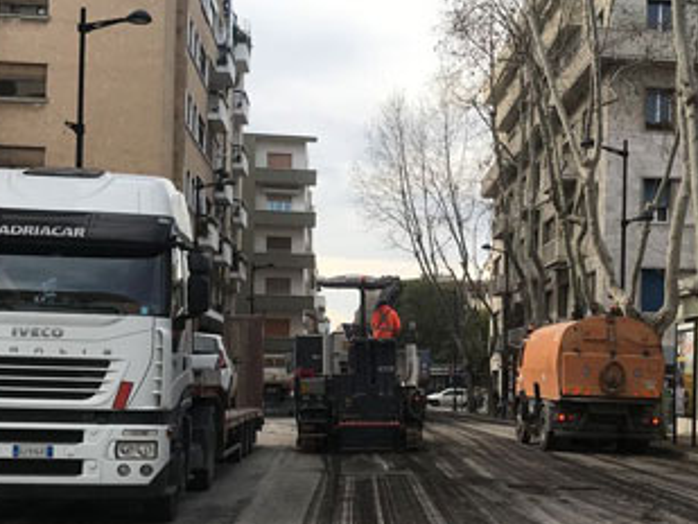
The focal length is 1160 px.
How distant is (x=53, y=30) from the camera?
39323 millimetres

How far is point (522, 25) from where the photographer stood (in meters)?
33.9

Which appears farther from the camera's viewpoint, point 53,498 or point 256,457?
point 256,457

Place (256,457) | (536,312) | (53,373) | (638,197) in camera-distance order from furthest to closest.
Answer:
1. (638,197)
2. (536,312)
3. (256,457)
4. (53,373)

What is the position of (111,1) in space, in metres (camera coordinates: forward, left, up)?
(39.94, 7.68, 8.47)

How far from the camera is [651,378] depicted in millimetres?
23191

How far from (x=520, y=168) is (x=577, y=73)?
21.8 feet

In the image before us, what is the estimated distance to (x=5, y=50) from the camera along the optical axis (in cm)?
3925

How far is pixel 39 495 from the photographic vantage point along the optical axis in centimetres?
1076

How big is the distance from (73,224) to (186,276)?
1307mm

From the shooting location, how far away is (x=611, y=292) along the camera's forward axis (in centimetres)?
2914

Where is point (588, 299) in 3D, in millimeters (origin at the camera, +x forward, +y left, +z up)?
(33386, -6981, -1071)

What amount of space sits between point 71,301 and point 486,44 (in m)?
26.9

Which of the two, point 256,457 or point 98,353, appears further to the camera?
point 256,457

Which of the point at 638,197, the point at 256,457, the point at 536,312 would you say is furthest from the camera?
the point at 638,197

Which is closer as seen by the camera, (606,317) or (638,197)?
(606,317)

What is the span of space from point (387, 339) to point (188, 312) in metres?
11.1

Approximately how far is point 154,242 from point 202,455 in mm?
3817

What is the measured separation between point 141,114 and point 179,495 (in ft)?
94.2

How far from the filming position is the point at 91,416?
420 inches

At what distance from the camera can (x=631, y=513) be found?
40.5 ft

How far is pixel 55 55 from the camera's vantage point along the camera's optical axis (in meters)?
39.2

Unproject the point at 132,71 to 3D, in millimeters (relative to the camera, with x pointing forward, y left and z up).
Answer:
(40285, 7140, 6283)
